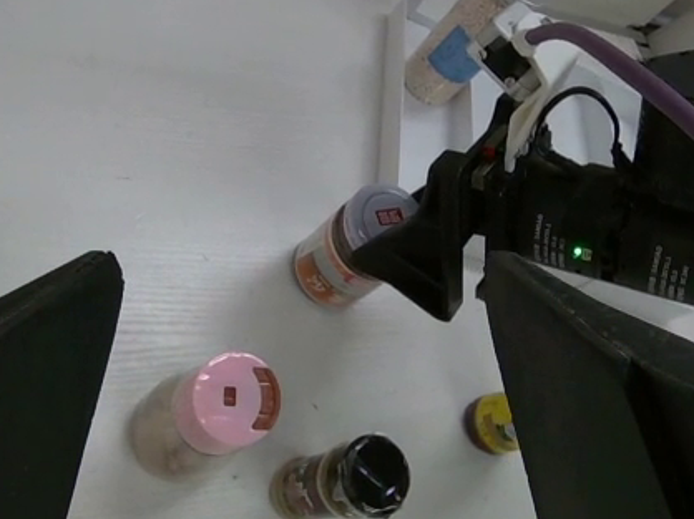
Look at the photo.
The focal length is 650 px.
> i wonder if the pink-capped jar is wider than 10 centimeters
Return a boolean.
False
